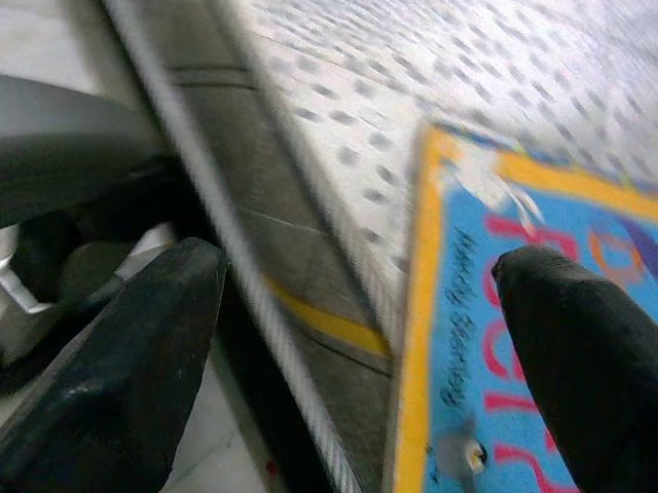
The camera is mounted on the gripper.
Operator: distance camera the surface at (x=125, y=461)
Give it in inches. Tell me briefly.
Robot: 2.4 inches or so.
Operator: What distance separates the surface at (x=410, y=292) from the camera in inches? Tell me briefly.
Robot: The depth is 6.8 inches.
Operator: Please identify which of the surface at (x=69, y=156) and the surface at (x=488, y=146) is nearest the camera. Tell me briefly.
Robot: That would be the surface at (x=488, y=146).
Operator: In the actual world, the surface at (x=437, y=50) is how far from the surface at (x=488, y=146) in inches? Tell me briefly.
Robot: Roughly 2.5 inches in a straight line.
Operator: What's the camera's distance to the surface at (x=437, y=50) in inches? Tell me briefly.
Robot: 8.9 inches, roughly.
